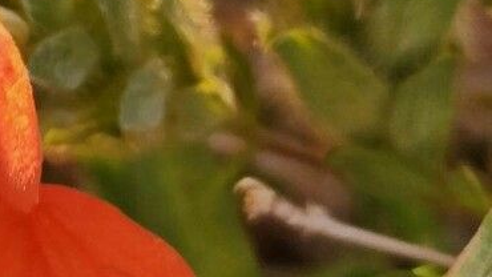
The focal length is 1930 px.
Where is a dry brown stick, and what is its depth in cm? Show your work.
Pixel: (327, 225)
Edges: (234, 188), (450, 265)
Apparent size = sqrt((450 - 234)^2 + (265 - 188)^2) = 229 px
Physical size ≈ 2.4 cm
Distance from the camera = focal length * physical size / apparent size = 1930 * 2.4 / 229 = 20.2 cm
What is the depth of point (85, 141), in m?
0.189
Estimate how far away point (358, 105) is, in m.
0.191
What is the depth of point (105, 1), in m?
0.178
